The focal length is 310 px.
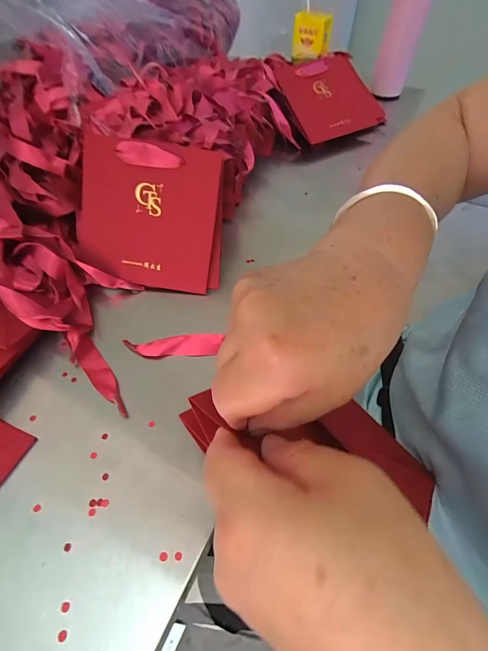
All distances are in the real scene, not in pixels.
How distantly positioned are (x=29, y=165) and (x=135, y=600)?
17.33 inches

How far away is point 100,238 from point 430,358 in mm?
335

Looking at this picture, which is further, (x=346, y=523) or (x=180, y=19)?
(x=180, y=19)

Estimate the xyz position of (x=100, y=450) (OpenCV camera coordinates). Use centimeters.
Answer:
(-11.5, 10.0, 24.9)

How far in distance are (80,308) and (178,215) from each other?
0.14 m

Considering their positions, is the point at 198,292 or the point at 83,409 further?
the point at 198,292

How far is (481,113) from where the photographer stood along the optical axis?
0.714 feet

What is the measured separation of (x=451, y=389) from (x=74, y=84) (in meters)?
0.52

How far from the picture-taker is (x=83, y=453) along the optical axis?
248 mm

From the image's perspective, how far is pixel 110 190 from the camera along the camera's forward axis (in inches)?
12.58

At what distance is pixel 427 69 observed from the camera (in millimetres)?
614

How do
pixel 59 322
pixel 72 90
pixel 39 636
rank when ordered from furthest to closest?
pixel 72 90, pixel 59 322, pixel 39 636

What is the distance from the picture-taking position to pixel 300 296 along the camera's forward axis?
5.39 inches

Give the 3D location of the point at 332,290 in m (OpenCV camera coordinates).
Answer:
(0.039, -0.016, 0.138)

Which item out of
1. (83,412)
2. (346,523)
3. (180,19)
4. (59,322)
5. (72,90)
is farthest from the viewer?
(180,19)

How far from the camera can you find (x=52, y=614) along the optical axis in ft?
0.64

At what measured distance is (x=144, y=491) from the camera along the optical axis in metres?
0.23

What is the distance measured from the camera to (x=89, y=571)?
20.6 centimetres

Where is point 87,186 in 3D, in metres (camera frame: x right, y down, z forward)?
(-0.159, -0.141, 0.318)

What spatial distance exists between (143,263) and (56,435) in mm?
180

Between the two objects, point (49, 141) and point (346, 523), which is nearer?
point (346, 523)

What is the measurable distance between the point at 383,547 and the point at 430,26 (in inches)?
30.35

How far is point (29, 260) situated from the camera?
1.038 ft
